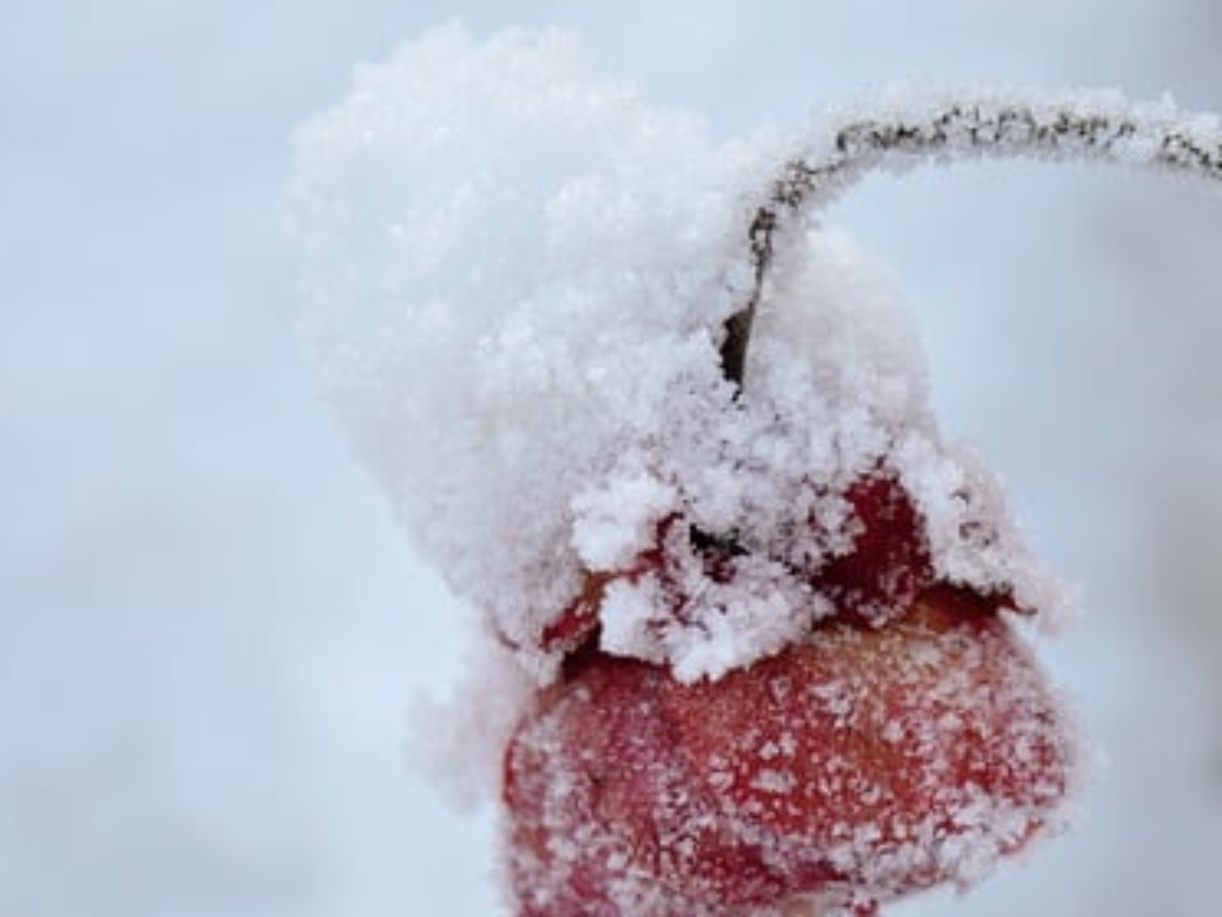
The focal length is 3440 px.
range the red flower bud at (780, 780) to the point at (484, 251): 3.5 centimetres
the red flower bud at (780, 780) depth (from camera): 18.7 centimetres
the point at (842, 353) z distance from camera: 19.1 centimetres
